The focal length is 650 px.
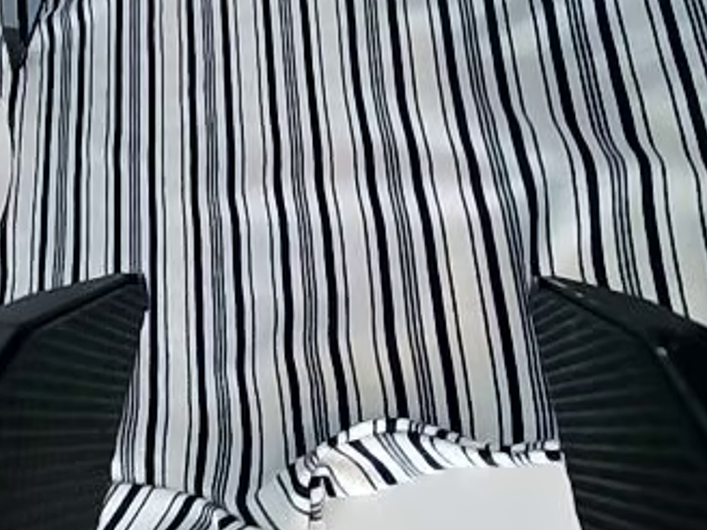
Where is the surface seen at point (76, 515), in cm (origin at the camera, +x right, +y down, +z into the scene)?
(-3.4, 3.1, 8.0)

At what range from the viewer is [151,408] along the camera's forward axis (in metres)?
0.239

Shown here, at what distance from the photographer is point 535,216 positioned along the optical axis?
0.218 metres

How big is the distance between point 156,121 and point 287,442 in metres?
0.150

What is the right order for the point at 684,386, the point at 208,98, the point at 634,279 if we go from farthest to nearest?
the point at 208,98, the point at 634,279, the point at 684,386

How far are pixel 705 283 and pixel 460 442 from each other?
89 millimetres

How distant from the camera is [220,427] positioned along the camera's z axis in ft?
0.743

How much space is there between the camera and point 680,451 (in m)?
0.061

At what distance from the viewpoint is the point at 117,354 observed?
9.2 cm

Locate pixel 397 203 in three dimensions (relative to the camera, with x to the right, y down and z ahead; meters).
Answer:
(0.016, -0.022, 0.235)

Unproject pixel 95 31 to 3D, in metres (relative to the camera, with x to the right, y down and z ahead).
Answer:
(-0.120, -0.109, 0.305)

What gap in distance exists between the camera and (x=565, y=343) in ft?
0.291

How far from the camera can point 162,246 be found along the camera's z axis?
0.849 ft

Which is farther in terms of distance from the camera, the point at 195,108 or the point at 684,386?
the point at 195,108

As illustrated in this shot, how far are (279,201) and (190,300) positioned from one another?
5.0cm

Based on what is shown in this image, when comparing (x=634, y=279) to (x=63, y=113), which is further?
(x=63, y=113)

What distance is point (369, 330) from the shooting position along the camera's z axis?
223 millimetres

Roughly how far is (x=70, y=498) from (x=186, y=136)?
0.704 ft

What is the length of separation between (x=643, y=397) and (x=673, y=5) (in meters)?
0.204

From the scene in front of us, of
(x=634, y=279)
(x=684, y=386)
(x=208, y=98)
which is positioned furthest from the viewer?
(x=208, y=98)

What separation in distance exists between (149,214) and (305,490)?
12.8 cm

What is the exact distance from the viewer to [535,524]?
7.51 inches
